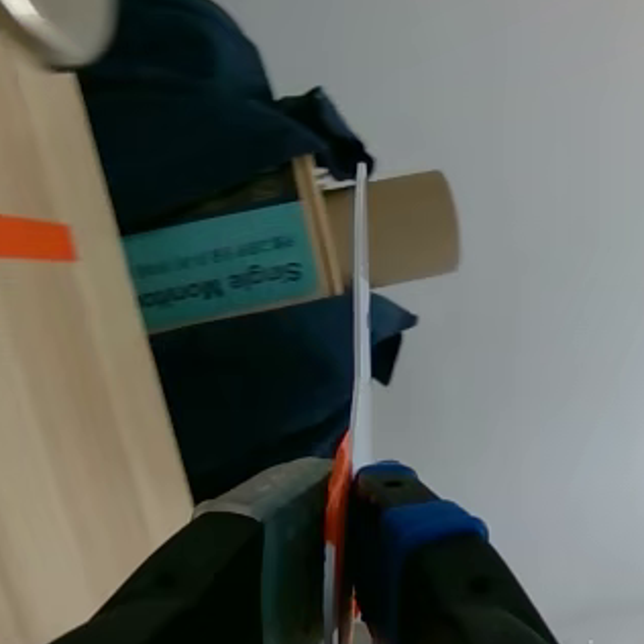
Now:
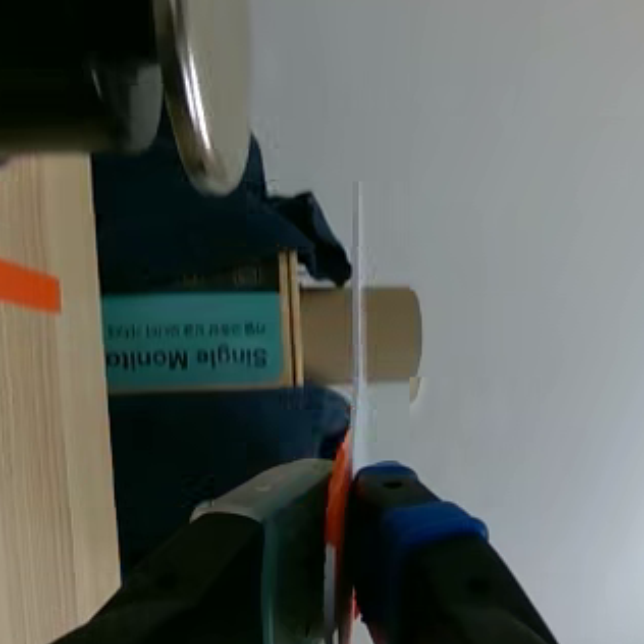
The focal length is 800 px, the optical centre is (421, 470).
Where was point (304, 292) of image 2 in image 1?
[328, 195]
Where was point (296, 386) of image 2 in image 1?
[335, 295]
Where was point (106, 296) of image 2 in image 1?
[130, 235]
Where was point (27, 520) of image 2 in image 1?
[81, 471]
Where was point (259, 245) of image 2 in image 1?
[272, 155]
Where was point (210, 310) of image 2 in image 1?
[235, 231]
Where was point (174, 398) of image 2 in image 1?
[213, 327]
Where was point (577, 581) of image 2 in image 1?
out of view
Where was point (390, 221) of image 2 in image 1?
[418, 104]
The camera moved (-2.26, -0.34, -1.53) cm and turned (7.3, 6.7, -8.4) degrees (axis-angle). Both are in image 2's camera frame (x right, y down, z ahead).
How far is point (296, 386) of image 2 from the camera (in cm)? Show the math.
Match in image 1: (335, 295)
Lens distortion: small
Corrected for the turn = (335, 295) rotated by (-7.3, -6.7, 8.4) degrees = (261, 380)
Shift in x = 261 - 296 = -35 px
Pixels from centre = 261 - 421 = -160 px
Depth = (focal length · move right - pixels from centre · move ahead) / shift = (800 · (-2.26) - (-160) · (-1.53)) / (-35) = (-1808 - 244.8) / (-35) = -2052.8 / (-35) = 58.7 cm
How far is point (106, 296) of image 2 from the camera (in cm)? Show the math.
Match in image 1: (130, 235)
Lens distortion: small
Corrected for the turn = (130, 235) rotated by (-7.3, -6.7, 8.4) degrees = (62, 287)
Shift in x = 62 - 106 = -44 px
Pixels from centre = 62 - 421 = -359 px
Depth = (focal length · move right - pixels from centre · move ahead) / shift = (800 · (-2.26) - (-359) · (-1.53)) / (-44) = (-1808 - 549.27) / (-44) = -2357.27 / (-44) = 53.6 cm
